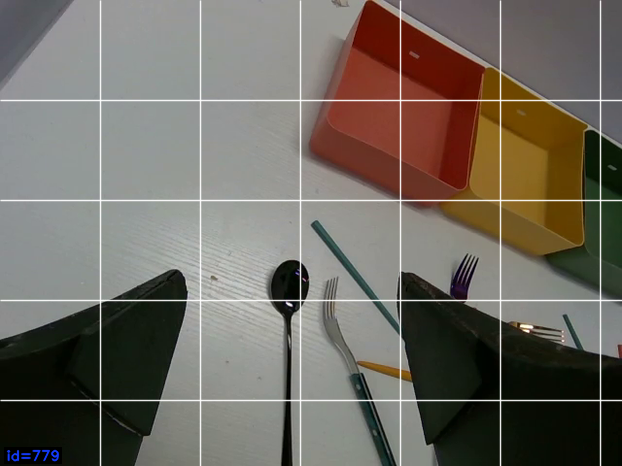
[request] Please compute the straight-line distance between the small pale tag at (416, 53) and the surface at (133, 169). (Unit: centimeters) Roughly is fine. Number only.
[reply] 39
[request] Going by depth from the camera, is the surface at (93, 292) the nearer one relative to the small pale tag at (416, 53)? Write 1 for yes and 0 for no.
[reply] 1
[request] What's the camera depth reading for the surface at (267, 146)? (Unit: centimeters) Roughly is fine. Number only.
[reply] 43
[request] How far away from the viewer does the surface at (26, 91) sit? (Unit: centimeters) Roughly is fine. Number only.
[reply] 36
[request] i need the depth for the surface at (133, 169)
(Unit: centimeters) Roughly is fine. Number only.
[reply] 38
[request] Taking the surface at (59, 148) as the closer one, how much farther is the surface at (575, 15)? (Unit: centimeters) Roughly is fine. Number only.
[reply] 16
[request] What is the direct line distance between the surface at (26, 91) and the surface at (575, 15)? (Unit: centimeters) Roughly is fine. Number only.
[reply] 68
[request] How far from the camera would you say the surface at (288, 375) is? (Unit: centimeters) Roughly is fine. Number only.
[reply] 37
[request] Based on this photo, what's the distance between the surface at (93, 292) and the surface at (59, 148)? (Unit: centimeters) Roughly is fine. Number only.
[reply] 14
